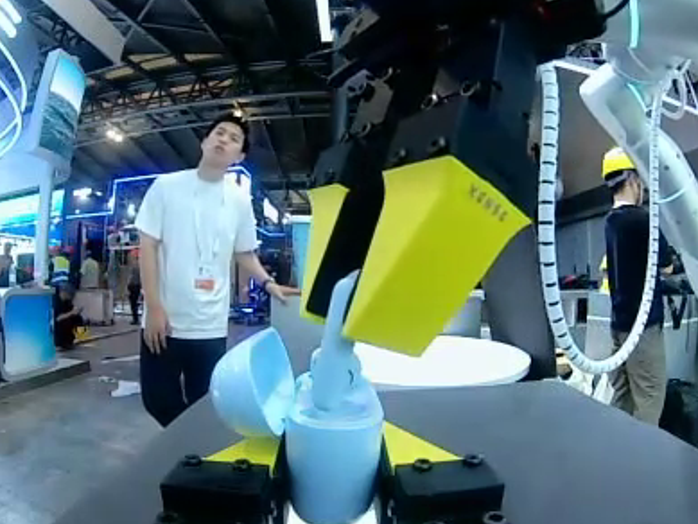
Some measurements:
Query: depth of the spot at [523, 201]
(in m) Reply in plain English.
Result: Around 0.07 metres.
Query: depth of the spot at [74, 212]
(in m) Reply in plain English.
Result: Around 5.10 metres.
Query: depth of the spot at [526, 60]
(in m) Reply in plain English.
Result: Around 0.07 metres.
